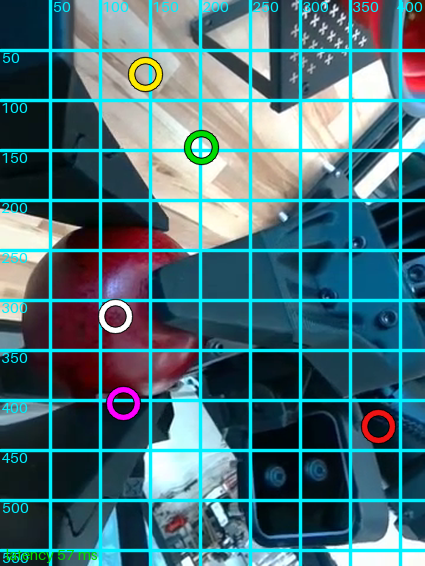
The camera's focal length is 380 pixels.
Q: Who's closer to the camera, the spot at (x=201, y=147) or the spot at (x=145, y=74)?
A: the spot at (x=145, y=74)
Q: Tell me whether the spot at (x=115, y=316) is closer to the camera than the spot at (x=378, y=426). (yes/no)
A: yes
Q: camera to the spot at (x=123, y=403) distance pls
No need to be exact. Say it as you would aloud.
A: nine centimetres
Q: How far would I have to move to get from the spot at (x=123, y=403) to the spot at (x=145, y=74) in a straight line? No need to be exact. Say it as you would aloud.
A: thirty-four centimetres
